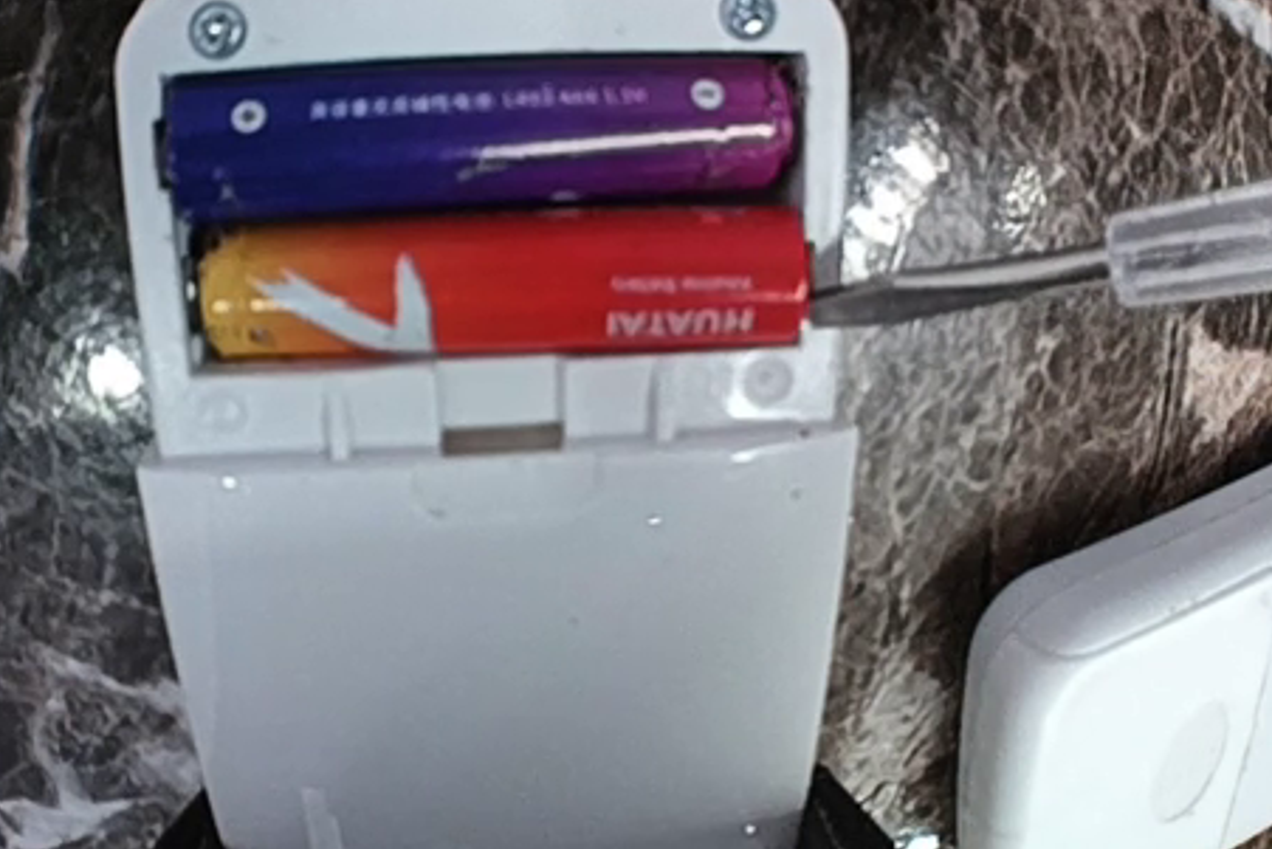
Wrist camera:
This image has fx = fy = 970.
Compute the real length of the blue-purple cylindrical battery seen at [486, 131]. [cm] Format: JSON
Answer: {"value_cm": 4.3}
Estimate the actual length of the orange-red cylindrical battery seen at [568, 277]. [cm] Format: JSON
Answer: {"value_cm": 4.3}
